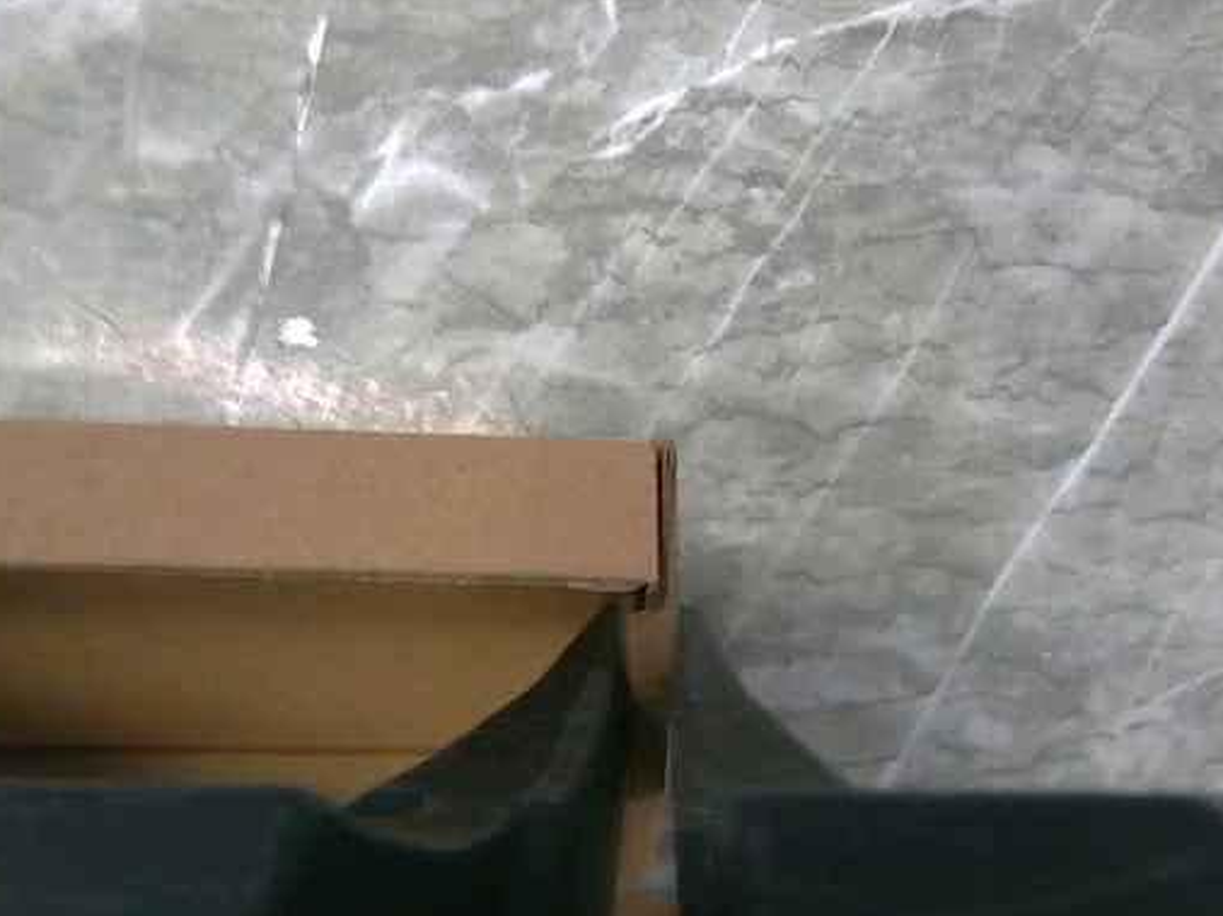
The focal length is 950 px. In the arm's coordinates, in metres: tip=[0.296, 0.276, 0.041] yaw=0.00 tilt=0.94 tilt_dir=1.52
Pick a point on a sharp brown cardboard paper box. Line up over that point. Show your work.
Sharp brown cardboard paper box: at (129, 600)
Going straight down, the gripper lands at: (648, 629)
Gap right in the image ≈ -0.077 m
Gap up in the image ≈ 0.004 m
Image right, in the arm's axes = (cos(yaw), sin(yaw)) = (cos(0.00), sin(0.00)) = (1.000, 0.000)
Image up, in the arm's axes = (-sin(yaw), cos(yaw)) = (0.000, 1.000)
Move = gap right × image right + gap up × image up = -0.077 × (1.000, 0.000) + 0.004 × (0.000, 1.000) = (-0.077, 0.004) m
Target = tip + move = (0.296, 0.276) + (-0.077, 0.004) = (0.219, 0.280) m
Distance to move = √((-0.077)² + 0.004²) = 0.077 m
Lined up to begin with (within 0.02 m)? 0.077 ≥ 0.02, so no
